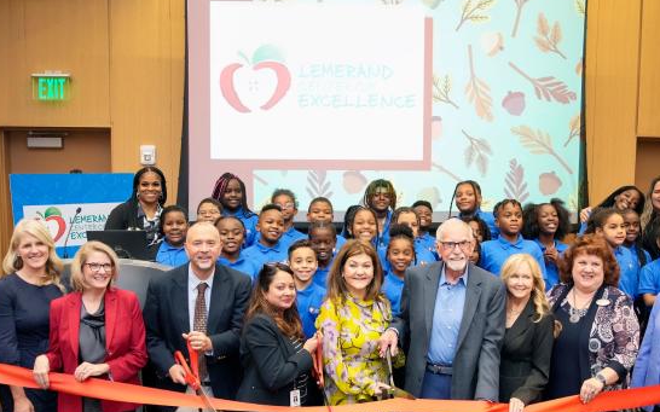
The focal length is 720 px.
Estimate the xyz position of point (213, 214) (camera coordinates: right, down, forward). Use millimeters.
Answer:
(-832, 66, 5190)

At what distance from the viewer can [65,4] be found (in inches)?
301

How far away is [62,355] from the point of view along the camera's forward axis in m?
3.60

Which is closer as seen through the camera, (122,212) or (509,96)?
(122,212)

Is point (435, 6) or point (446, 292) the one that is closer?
point (446, 292)

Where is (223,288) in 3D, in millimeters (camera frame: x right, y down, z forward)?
(-555, 430, 3740)

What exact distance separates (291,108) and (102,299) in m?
4.11

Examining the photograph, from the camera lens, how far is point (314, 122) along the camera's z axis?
7.46 meters

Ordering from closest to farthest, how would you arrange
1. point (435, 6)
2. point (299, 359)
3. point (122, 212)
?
point (299, 359), point (122, 212), point (435, 6)

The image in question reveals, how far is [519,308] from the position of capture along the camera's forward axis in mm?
3624

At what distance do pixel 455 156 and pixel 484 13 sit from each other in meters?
1.47

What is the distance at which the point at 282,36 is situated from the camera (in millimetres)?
7402

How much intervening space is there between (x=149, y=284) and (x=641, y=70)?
6.43 m

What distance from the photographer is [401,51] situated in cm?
749

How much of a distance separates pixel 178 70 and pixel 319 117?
1.58 meters

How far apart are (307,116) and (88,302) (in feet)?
13.7

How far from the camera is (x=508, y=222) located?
5021mm

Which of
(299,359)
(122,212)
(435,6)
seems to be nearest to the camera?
(299,359)

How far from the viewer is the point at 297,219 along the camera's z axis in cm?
766

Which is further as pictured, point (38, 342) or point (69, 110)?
point (69, 110)

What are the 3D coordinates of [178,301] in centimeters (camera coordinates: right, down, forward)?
(-79, 50, 373)

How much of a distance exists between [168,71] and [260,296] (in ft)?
15.4

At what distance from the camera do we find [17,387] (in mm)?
3573
